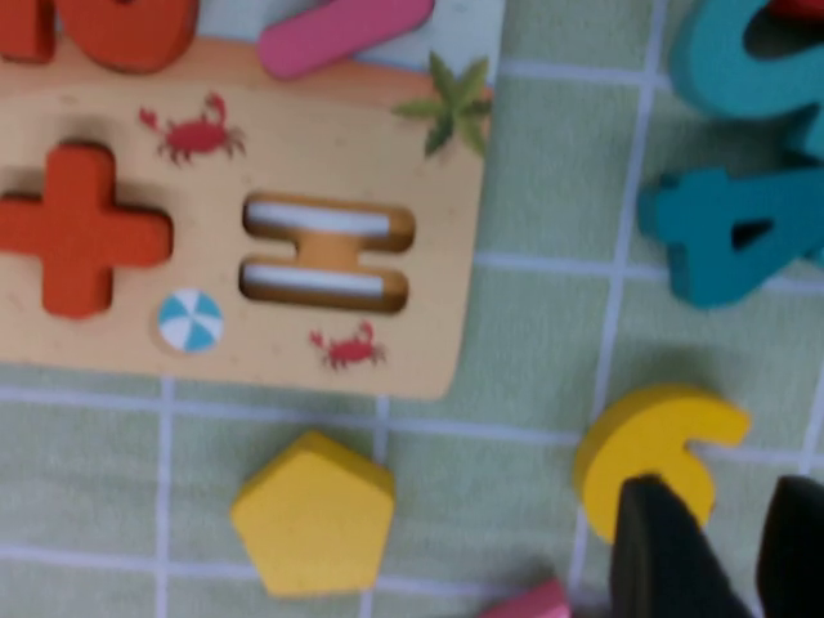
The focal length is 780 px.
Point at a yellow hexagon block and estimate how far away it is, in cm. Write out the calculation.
Position in the image: (313, 515)
Edge pixels: (237, 498), (386, 538)
Size in the image = sqrt((386 - 237)**2 + (538 - 498)**2) = 154 px
Actual size ~ 3.3 cm
Distance = focal length * actual size / size in the image = 780 * 3.3 / 154 = 16.7 cm
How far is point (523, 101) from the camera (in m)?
0.157
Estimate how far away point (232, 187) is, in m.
0.154
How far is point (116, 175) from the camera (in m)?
0.153
